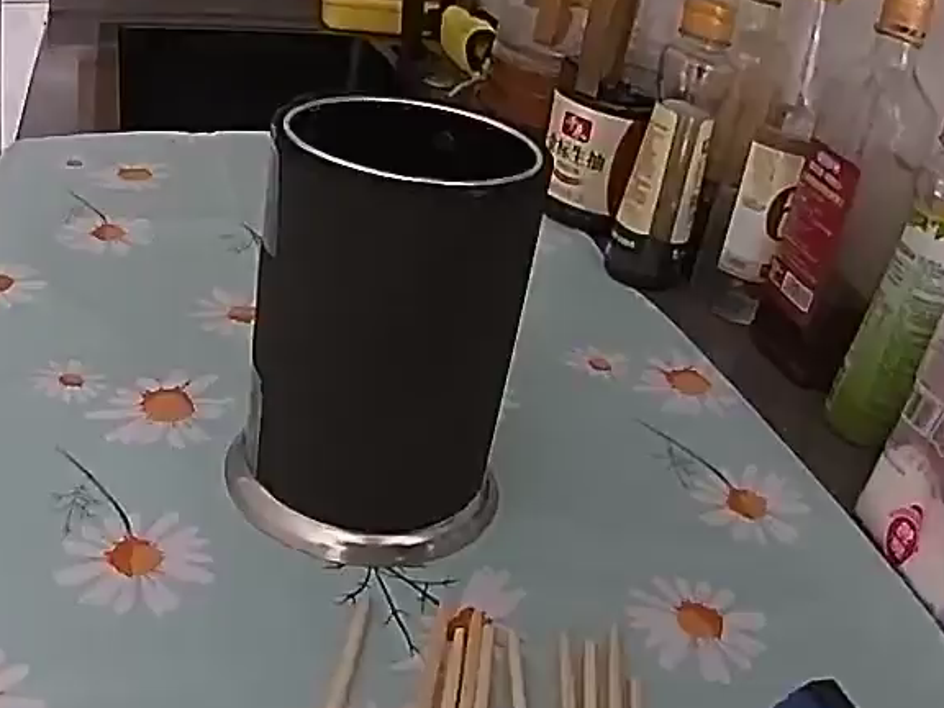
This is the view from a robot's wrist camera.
Q1. Width across the black utensil holder at pixel (x=389, y=335), please. Use inches. Round it. Digits only.
A1. 4

Q2. how long the black utensil holder at pixel (x=389, y=335) is, in inches? Round it. Digits only.
A2. 7

